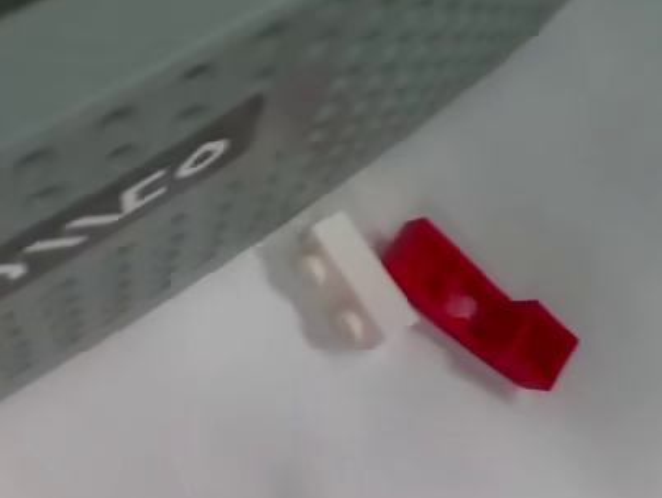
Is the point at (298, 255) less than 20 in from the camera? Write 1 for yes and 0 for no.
1
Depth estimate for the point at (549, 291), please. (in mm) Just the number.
252
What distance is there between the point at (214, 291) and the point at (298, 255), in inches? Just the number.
1
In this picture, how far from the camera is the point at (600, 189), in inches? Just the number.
10
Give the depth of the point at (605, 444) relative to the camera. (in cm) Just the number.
24
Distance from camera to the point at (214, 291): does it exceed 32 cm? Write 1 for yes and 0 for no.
0
